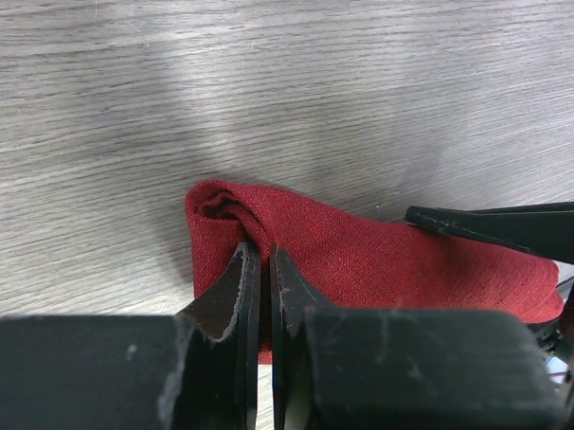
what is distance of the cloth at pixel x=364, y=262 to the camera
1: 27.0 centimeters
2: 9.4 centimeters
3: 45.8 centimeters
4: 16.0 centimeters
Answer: 4
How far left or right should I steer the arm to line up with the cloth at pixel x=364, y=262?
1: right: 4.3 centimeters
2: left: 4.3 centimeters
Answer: 1
